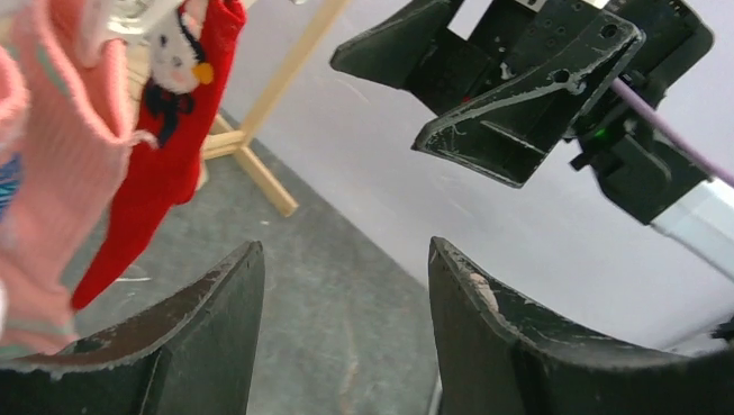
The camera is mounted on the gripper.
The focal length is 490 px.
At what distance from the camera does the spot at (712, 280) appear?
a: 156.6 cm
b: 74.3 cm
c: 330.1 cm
b: 74.3 cm
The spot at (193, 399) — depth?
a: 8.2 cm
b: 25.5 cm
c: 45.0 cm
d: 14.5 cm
a: 8.2 cm
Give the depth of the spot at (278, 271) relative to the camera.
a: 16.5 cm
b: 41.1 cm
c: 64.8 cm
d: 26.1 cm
c: 64.8 cm
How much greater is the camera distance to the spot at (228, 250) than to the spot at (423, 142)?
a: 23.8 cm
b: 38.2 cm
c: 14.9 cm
b: 38.2 cm
